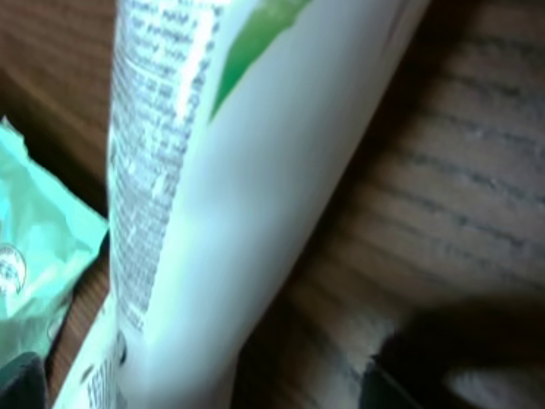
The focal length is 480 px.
- Excluding the object nearer the right edge of the view, which one remains, the green packet at 19,232 or the white tube at 262,27?
- The green packet.
- Suppose the picture is mirrored top-to-bottom. Is the white tube at 262,27 then to the right or left of the green packet at 19,232?
- Right.
- If pixels are streamed from the bottom row upward, does the white tube at 262,27 arrive after the green packet at 19,232?
- Yes.
